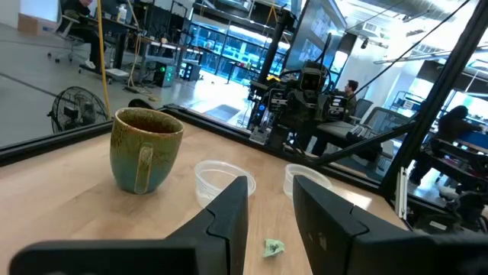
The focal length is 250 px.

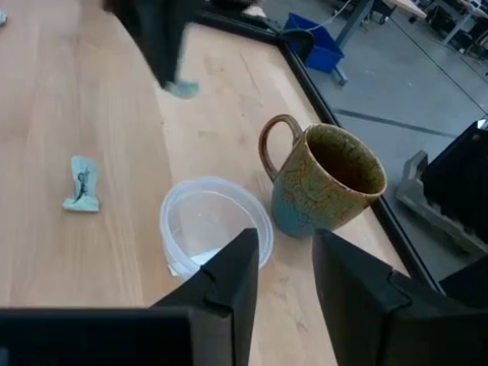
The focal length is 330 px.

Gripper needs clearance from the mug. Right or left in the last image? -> Left.
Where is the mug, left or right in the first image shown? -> Left.
